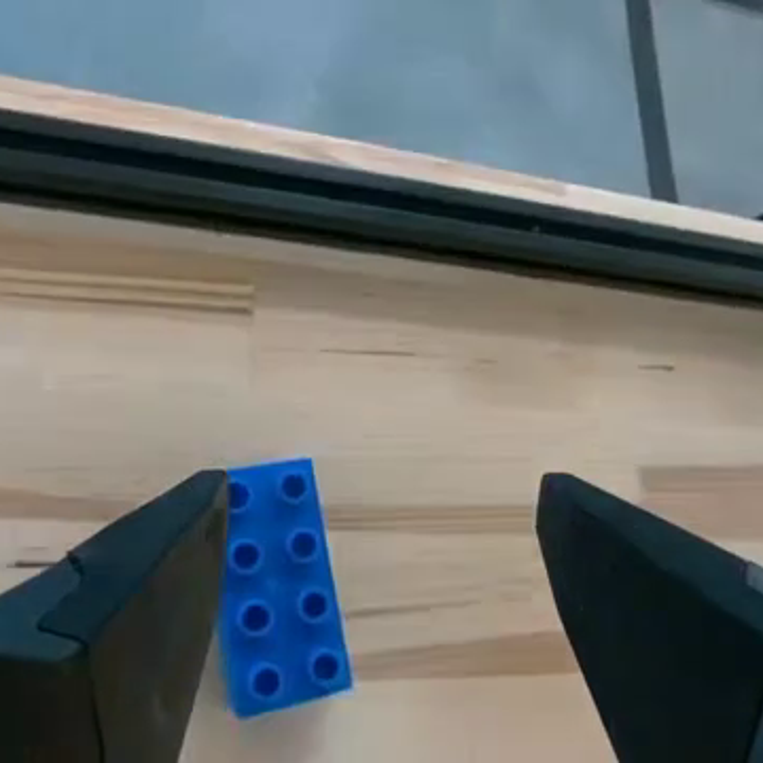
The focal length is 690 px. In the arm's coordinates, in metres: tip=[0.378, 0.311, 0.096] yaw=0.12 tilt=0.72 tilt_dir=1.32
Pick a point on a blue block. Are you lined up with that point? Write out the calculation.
Blue block: at (282, 583)
Spot straight below the gripper: (278, 550)
Gap right in the picture ≈ 0.002 m
Gap up in the picture ≈ -0.009 m
Picture right, in the arm's axes = (cos(yaw), sin(yaw)) = (cos(0.12), sin(0.12)) = (0.993, 0.120)
Picture up, in the arm's axes = (-sin(yaw), cos(yaw)) = (-0.120, 0.993)
Move = gap right × picture right + gap up × picture up = 0.002 × (0.993, 0.120) + (-0.009) × (-0.120, 0.993) = (0.003, -0.009) m
Target = tip + move = (0.378, 0.311) + (0.003, -0.009) = (0.381, 0.302) m
Distance to move = √(0.003² + (-0.009)²) = 0.009 m
Lined up (within 0.02 m)? 0.009 < 0.02, so yes
